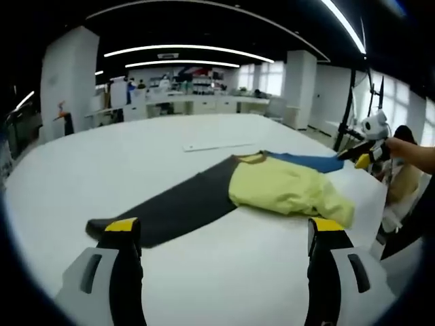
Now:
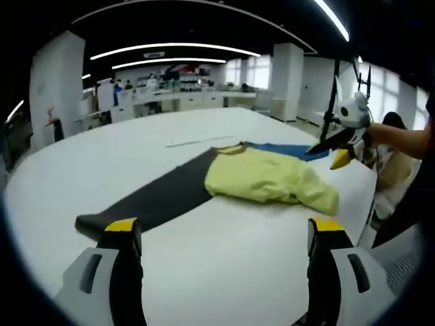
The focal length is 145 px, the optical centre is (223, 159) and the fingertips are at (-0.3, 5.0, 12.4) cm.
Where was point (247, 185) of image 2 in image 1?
[273, 197]
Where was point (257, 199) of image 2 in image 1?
[281, 211]
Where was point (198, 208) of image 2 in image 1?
[222, 218]
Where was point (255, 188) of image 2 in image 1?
[280, 200]
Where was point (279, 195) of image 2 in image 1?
[302, 208]
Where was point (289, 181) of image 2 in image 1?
[311, 194]
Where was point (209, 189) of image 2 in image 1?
[233, 199]
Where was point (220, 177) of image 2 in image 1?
[243, 187]
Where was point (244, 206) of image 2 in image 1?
[268, 217]
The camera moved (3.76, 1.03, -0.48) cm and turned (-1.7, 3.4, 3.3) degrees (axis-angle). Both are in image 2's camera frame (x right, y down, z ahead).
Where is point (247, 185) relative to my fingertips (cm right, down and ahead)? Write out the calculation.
Same point in image 1: (273, 197)
Lens distortion: too large to triangulate
Depth by eye ≈ 27.9 cm
Right of the camera ≈ 4.8 cm
Down from the camera ≈ 5.2 cm
Offset = (right, down, depth) − fingertips = (4.8, 5.2, 27.9) − (-0.3, 5.0, 12.4) = (5.1, 0.2, 15.5) cm
Is that point where the fingertips would close? no
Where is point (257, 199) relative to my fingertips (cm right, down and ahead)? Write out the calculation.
Same point in image 1: (281, 211)
Lens distortion: too large to triangulate
Depth by eye ≈ 26.7 cm
Right of the camera ≈ 6.5 cm
Down from the camera ≈ 7.8 cm
Offset = (right, down, depth) − fingertips = (6.5, 7.8, 26.7) − (-0.3, 5.0, 12.4) = (6.8, 2.8, 14.3) cm
Is that point where the fingertips would close? no
